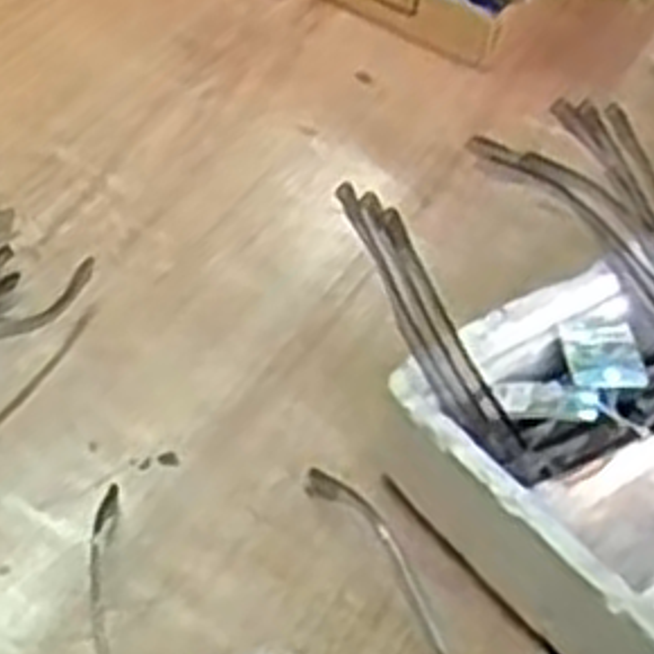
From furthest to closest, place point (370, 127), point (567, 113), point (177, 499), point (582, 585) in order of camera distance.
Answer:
point (370, 127), point (567, 113), point (177, 499), point (582, 585)

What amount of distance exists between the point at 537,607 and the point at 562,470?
0.063 metres

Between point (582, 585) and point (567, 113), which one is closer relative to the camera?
point (582, 585)

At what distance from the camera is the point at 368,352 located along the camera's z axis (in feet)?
2.612

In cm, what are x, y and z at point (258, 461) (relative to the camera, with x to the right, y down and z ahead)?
(-3.5, 6.7, 73.2)

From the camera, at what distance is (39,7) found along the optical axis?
38.14 inches

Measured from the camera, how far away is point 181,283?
0.817 m

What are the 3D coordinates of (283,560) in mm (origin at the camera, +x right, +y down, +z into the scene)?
(-21, 110, 691)

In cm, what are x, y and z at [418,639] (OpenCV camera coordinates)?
(3.9, 13.7, 65.3)

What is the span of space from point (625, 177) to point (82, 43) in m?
0.371

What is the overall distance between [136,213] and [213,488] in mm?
205

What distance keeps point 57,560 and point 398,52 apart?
1.590 feet

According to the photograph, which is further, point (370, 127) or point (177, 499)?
point (370, 127)

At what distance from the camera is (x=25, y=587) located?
0.655 m

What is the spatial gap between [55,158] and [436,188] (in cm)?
23.9

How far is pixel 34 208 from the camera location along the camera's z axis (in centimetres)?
84.9

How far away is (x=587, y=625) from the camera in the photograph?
647 mm

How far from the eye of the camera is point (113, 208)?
849mm

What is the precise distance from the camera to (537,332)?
751mm

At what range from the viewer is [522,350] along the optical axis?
740 mm

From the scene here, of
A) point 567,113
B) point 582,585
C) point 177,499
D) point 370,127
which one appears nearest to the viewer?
point 582,585

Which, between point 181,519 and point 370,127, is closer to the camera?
point 181,519

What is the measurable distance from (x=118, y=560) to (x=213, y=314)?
0.180m
